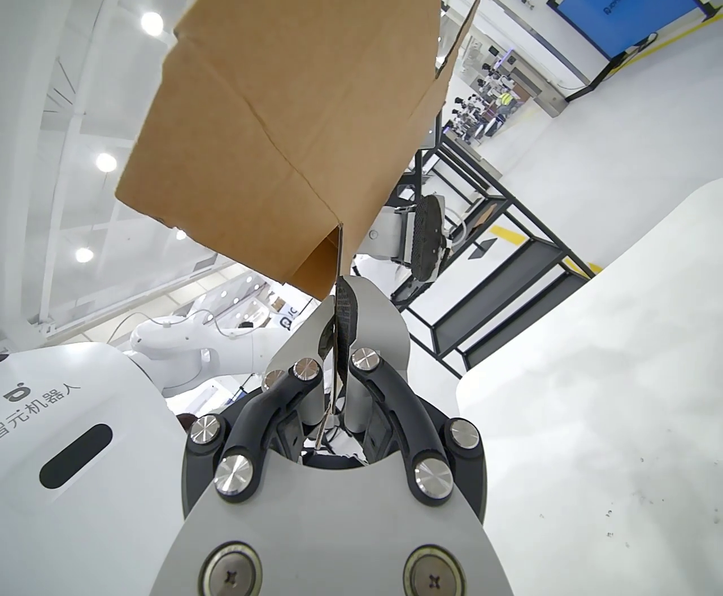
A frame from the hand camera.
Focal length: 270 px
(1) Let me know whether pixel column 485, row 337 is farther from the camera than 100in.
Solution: no
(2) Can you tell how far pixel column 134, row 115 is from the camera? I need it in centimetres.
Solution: 305.7cm
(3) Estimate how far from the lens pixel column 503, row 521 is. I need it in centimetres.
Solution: 34.0cm
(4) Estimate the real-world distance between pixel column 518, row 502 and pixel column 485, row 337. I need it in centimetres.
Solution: 121.9cm
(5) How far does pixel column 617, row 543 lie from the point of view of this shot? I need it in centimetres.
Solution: 22.9cm
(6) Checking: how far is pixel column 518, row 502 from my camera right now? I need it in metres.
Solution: 0.343m
